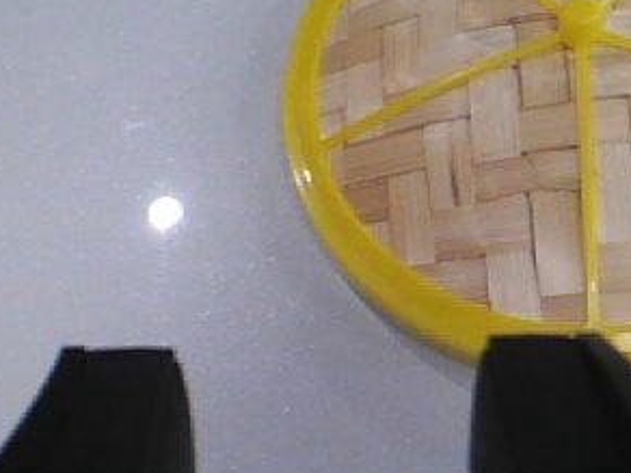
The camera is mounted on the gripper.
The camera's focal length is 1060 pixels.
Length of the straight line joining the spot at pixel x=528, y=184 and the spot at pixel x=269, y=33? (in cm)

14.4 centimeters.

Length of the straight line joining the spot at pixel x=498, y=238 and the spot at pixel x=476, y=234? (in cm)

0.7 centimeters.

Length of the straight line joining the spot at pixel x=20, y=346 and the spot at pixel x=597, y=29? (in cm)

23.6 centimeters.

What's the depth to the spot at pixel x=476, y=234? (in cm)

35.2 centimeters.

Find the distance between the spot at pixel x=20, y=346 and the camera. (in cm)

39.9 centimeters.

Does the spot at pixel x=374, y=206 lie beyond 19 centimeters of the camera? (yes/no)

Yes.

